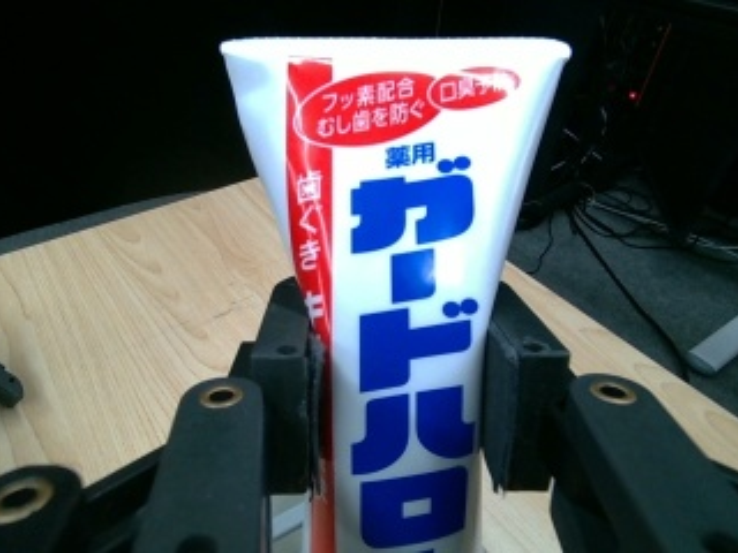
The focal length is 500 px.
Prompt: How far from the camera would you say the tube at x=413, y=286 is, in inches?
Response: Roughly 3.1 inches.

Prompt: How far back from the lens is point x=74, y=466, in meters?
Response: Approximately 0.265 meters.

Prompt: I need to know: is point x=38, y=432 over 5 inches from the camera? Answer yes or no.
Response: Yes

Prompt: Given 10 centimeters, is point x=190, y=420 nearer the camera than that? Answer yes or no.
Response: Yes

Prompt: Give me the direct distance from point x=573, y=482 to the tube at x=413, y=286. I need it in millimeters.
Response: Best guess: 35 millimeters.

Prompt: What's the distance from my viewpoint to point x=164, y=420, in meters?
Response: Looks like 0.291 meters.

